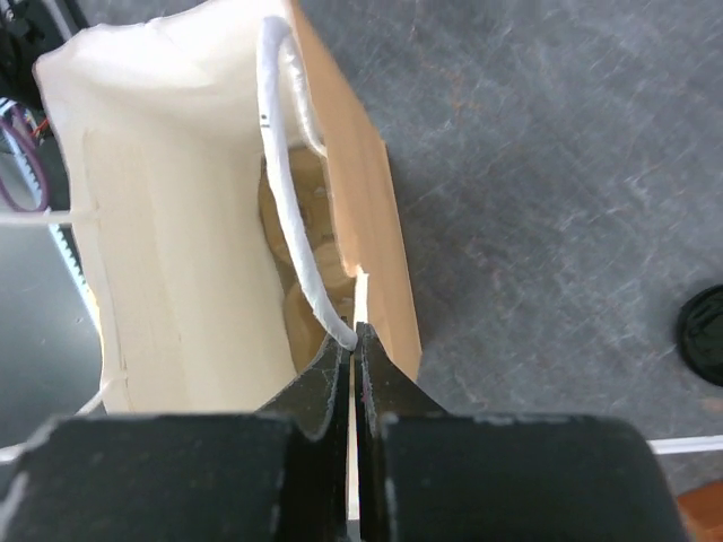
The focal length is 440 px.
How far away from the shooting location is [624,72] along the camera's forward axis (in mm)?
396

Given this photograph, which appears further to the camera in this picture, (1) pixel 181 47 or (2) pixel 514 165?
(2) pixel 514 165

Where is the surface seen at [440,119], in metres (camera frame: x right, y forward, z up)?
(0.078, 0.424, 0.147)

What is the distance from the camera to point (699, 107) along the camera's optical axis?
0.387 metres

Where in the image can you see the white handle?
(288, 192)

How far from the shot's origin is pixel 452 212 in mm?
425

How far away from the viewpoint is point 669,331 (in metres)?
0.397

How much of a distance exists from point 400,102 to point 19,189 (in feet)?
1.455

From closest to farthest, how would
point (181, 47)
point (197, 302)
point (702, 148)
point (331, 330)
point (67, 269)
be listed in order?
point (331, 330)
point (181, 47)
point (197, 302)
point (702, 148)
point (67, 269)

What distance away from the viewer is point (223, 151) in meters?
0.284

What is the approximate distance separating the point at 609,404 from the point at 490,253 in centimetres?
17.8

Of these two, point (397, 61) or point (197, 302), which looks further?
point (397, 61)

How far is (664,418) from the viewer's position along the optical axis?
0.400 metres

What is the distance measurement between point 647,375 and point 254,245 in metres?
0.368

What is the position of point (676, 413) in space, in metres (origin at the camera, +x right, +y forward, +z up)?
(0.289, 0.398, -0.129)

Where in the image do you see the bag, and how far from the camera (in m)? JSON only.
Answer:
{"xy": [170, 226], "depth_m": 0.245}

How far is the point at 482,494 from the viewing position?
0.100 ft

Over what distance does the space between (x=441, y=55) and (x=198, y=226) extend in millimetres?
296

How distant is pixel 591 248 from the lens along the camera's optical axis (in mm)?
405
